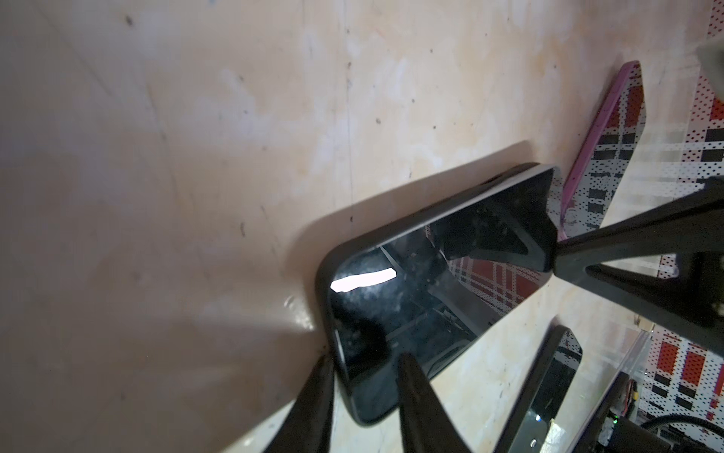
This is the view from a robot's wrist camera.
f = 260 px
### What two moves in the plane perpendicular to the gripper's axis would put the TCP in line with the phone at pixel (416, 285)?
20 mm to the right; 23 mm up

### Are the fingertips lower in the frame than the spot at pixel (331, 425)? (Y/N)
N

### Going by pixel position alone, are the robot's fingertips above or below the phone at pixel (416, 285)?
below

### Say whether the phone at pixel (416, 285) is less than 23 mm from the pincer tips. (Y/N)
N

